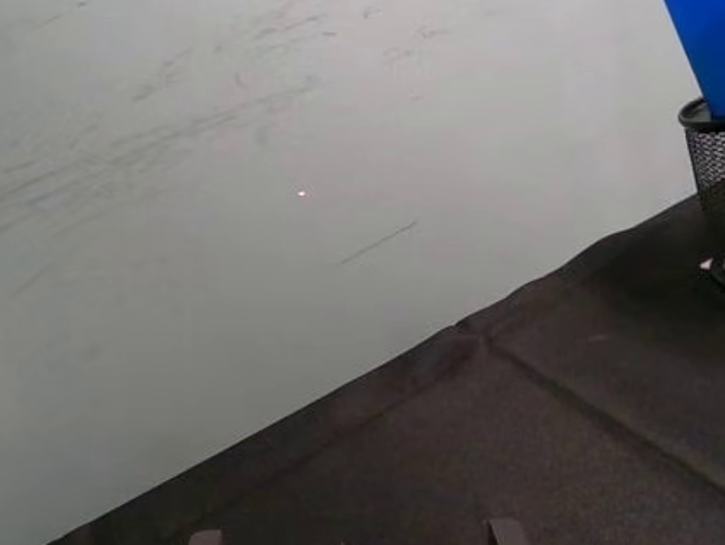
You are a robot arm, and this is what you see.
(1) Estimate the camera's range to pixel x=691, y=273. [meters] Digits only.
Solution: 0.410
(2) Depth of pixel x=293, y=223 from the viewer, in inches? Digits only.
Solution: 27.7
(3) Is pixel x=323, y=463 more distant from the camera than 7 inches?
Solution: Yes.
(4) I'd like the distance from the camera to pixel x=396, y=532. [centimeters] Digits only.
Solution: 31.2
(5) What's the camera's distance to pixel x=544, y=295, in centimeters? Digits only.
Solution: 44.4
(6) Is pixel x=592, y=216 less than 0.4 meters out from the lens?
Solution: No.
